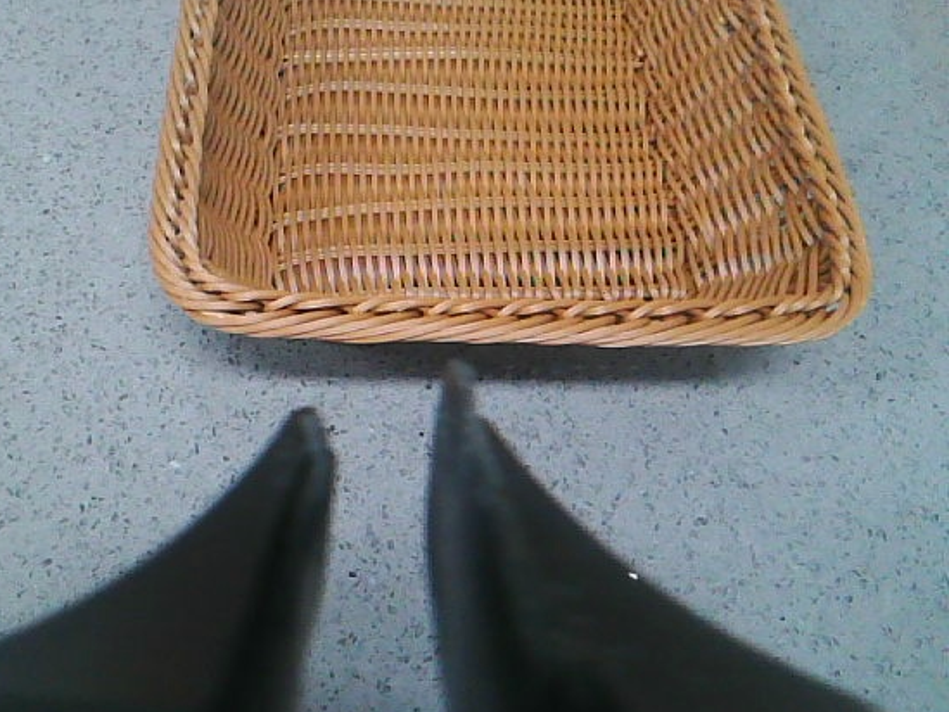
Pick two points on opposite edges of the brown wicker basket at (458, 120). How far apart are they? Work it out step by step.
True size ~ 24.3 cm
Edge pixels: (165, 124), (825, 124)
Size in the image = 825 - 165 = 660 px
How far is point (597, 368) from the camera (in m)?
0.334
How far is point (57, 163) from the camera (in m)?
0.368
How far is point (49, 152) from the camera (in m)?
0.371
